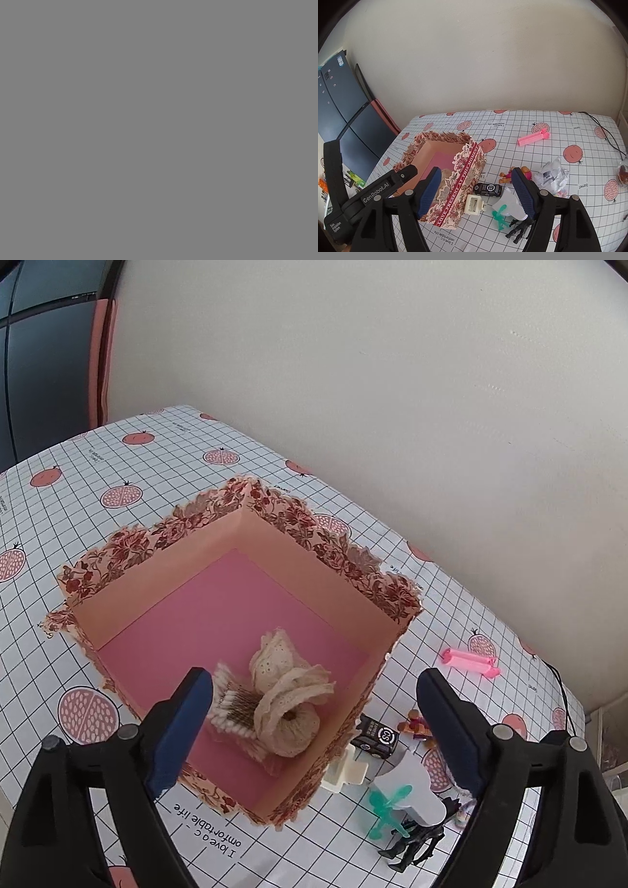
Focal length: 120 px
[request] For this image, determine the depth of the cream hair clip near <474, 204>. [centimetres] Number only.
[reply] 25.4
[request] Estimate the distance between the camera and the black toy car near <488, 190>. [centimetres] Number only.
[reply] 26.7
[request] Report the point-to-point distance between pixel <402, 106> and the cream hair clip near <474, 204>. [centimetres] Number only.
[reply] 113.1
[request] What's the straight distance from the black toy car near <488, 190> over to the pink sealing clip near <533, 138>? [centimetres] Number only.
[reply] 20.1
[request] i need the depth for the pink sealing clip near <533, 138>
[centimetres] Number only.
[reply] 33.3
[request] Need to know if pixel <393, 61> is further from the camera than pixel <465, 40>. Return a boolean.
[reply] true
